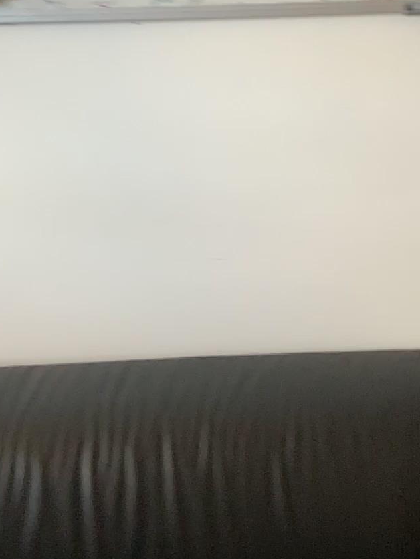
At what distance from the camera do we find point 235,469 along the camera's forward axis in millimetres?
1644

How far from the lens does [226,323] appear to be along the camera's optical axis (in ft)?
6.07

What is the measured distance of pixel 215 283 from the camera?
181 cm

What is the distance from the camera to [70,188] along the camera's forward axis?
5.75ft

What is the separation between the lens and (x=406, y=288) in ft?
5.85

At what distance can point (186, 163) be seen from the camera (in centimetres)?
171

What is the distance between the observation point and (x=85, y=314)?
186 cm

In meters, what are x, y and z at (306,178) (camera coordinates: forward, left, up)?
(1.71, -0.16, 0.16)

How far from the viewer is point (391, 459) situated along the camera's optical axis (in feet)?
5.36

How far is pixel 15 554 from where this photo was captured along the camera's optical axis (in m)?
1.67

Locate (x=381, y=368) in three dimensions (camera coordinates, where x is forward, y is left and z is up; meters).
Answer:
(1.82, -0.29, -0.15)
